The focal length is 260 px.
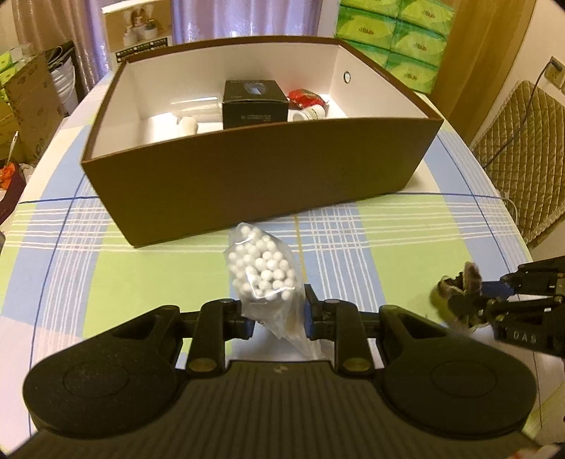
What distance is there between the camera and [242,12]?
1.023 m

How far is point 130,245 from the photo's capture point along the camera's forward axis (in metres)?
0.244

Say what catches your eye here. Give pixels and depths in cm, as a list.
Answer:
- red packet (305,97): 38.6 cm
- black carton (253,102): 28.1 cm
- brown box (247,184): 22.2 cm

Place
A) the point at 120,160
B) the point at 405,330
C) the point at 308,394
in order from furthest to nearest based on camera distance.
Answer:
the point at 120,160
the point at 405,330
the point at 308,394

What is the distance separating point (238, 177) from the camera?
212 mm

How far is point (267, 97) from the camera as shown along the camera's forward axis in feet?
0.965

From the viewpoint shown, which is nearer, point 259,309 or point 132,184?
point 259,309

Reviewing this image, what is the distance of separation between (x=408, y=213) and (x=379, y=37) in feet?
1.410

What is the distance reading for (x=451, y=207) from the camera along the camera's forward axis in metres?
0.319

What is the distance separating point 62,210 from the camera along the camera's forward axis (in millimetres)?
255

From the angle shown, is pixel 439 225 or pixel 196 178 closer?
pixel 196 178

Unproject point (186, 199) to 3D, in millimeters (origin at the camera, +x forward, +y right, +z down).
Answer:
(212, -79, -22)

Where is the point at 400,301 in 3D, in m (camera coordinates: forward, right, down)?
(0.236, 0.120, 0.076)

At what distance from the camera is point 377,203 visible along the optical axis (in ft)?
1.011

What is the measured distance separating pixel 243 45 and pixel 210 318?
38.0cm

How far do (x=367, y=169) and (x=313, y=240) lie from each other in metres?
0.093

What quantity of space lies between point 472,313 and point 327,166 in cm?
19.1

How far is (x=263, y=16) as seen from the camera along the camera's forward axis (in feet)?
3.433
